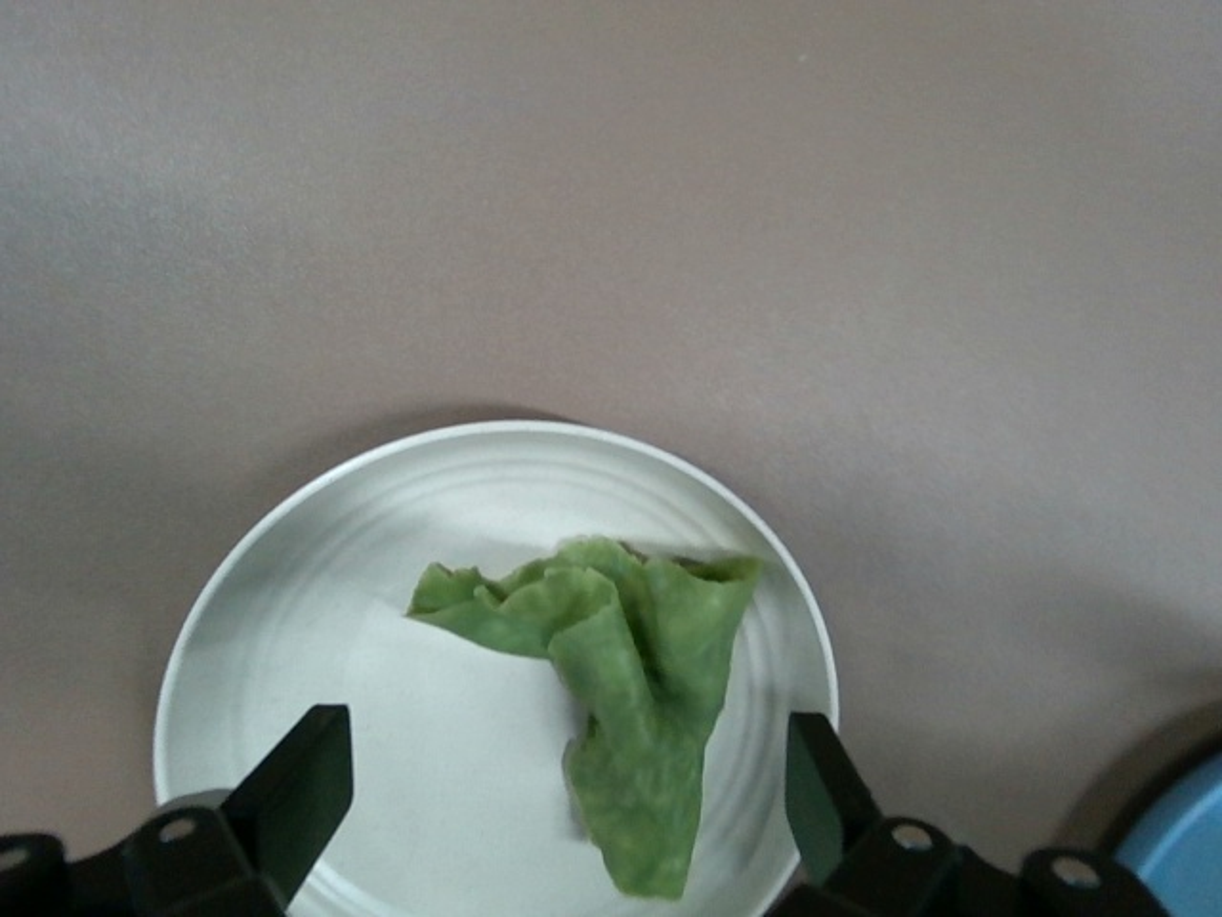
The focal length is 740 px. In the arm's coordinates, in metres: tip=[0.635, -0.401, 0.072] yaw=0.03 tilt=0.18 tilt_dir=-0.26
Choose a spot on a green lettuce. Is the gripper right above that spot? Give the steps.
Green lettuce: at (634, 629)
Where the gripper would land: (549, 650)
Offset right in the picture ≈ 0.025 m
Offset up in the picture ≈ 0.006 m
Picture right, in the arm's axes = (cos(yaw), sin(yaw)) = (cos(0.03), sin(0.03)) = (1.000, 0.030)
Picture up, in the arm's axes = (-sin(yaw), cos(yaw)) = (-0.030, 1.000)
Move = offset right × picture right + offset up × picture up = 0.025 × (1.000, 0.030) + 0.006 × (-0.030, 1.000) = (0.025, 0.007) m
Goal = tip + move = (0.635, -0.401) + (0.025, 0.007) = (0.660, -0.394) m
Distance to move = √(0.025² + 0.007²) = 0.026 m
Lined up (within 0.02 m)? 0.026 ≥ 0.02, so no
